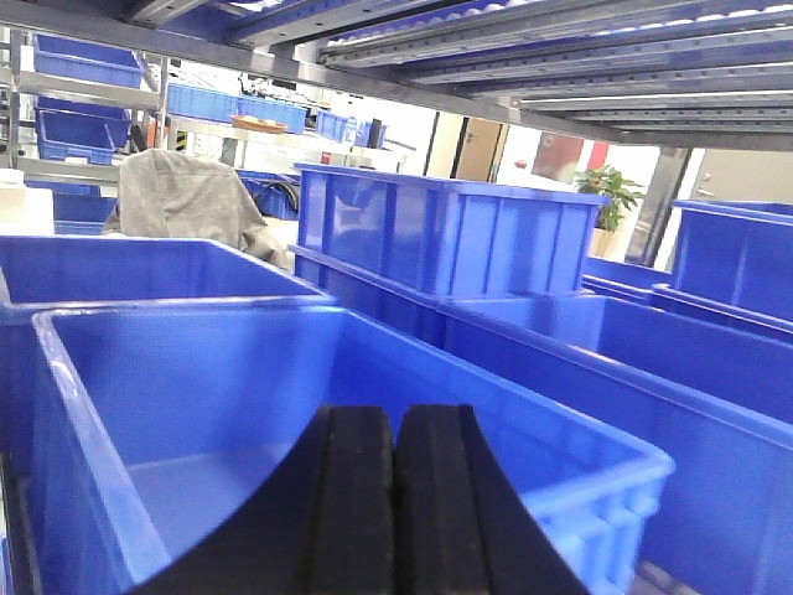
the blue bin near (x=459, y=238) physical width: 158 millimeters
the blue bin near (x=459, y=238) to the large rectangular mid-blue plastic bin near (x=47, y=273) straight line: 620 millimeters
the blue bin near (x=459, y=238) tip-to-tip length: 495 millimeters
